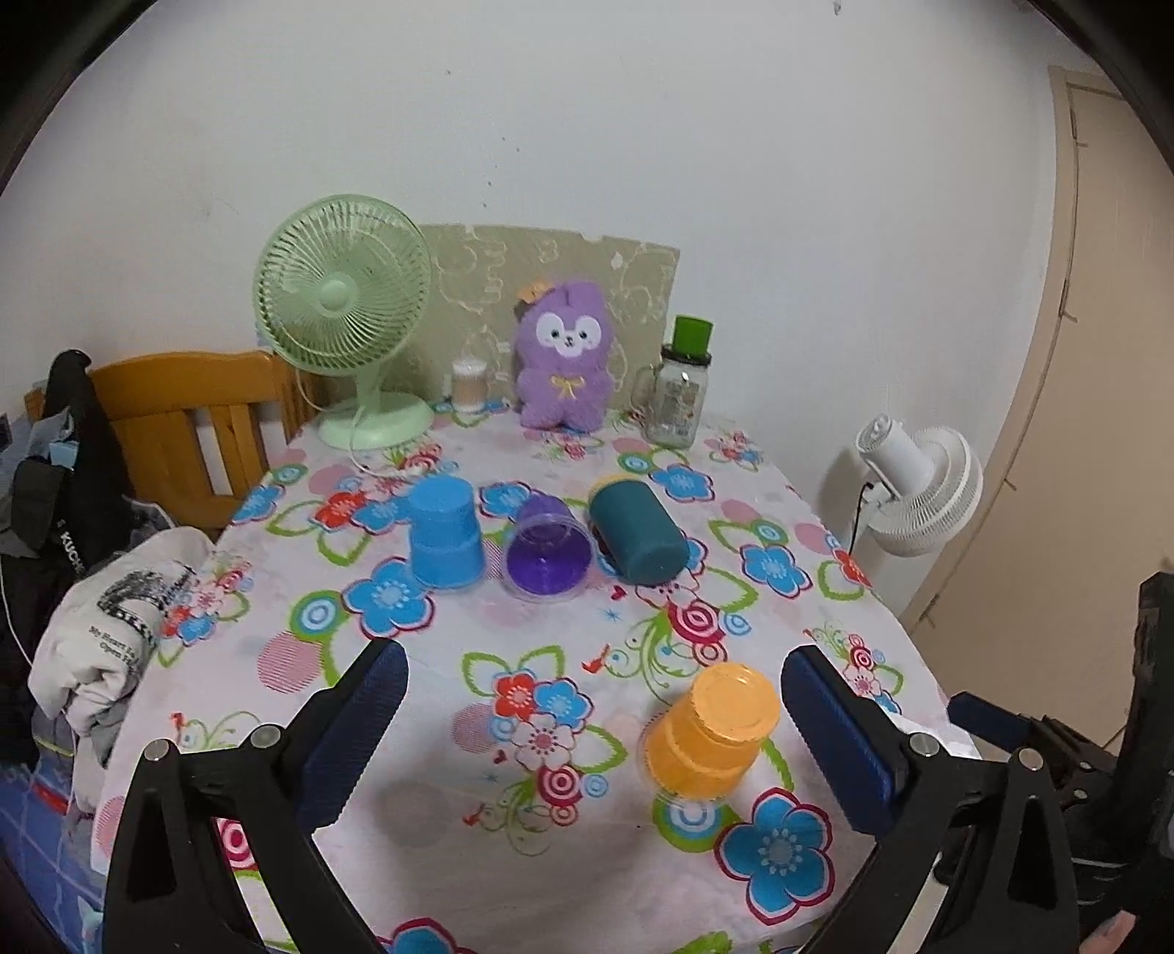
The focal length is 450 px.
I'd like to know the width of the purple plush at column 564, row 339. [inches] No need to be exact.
Best guess: 5 in.
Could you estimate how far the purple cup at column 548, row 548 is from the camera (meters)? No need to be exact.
Looks like 0.41 m.
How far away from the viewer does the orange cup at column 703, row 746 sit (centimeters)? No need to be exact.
Maybe 21 cm.
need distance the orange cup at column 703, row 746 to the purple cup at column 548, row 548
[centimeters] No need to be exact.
Close to 24 cm.
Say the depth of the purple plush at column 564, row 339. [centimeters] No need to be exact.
I'd say 60 cm.
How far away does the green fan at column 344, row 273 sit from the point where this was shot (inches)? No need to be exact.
I'd estimate 15 in.
